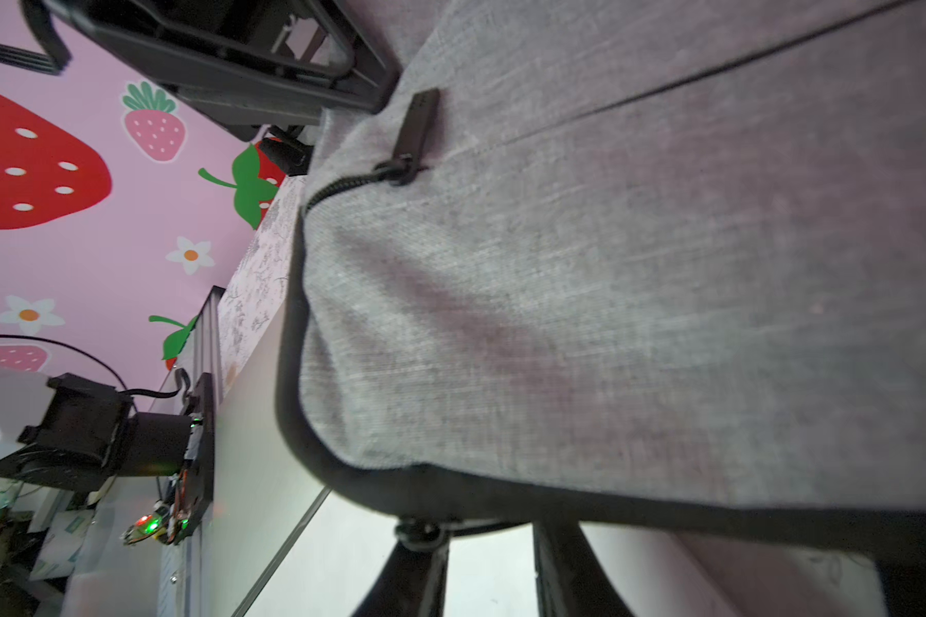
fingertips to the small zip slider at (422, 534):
1.2 in
